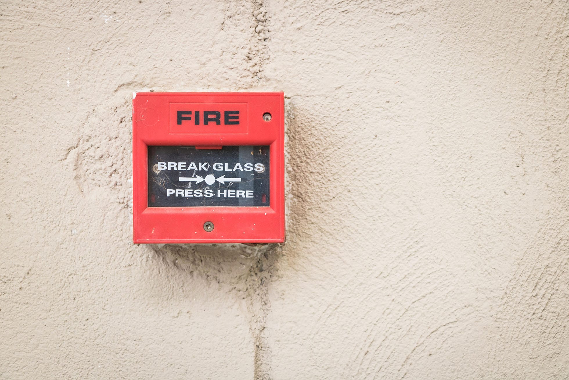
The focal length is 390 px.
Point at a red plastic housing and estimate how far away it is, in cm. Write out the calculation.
Pixel: (172, 134)
Edge pixels: (203, 92), (213, 241)
Span in pixels = √((213 - 203)² + (241 - 92)²) = 149 px
True span ≈ 8.8 cm
Depth = focal length · true span / span in pixels = 390 · 8.8 / 149 = 23.0 cm
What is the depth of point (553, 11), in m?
0.265
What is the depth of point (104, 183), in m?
0.263
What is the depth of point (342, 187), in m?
0.264
